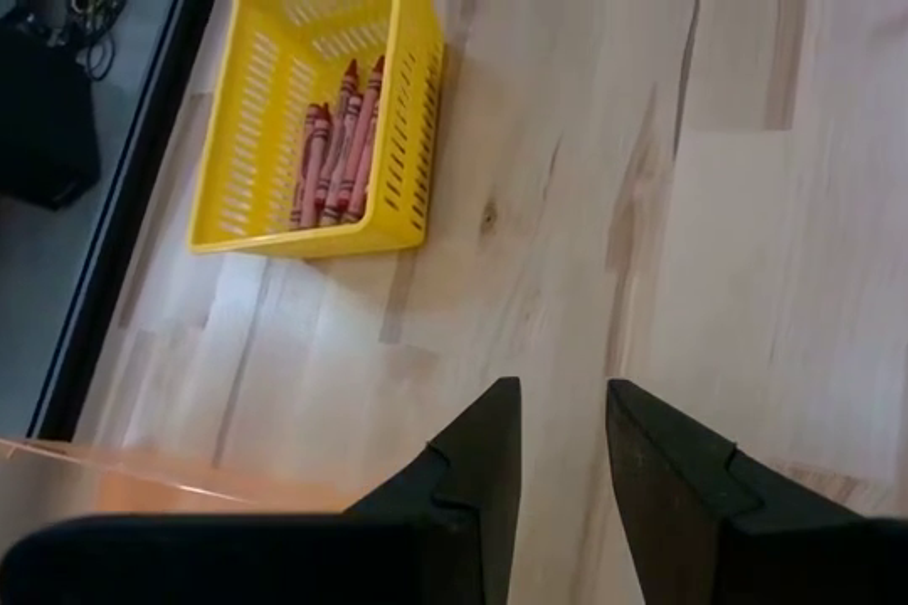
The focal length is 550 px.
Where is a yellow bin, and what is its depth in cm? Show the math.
Position in the image: (242, 160)
Edge pixels: (211, 119), (436, 133)
Apparent size = sqrt((436 - 211)^2 + (133 - 119)^2) = 225 px
Real size: about 11.6 cm
Depth = focal length * real size / apparent size = 550 * 11.6 / 225 = 28.4 cm
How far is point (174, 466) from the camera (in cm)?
29.4
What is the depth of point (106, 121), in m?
2.081
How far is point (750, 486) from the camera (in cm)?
6.4
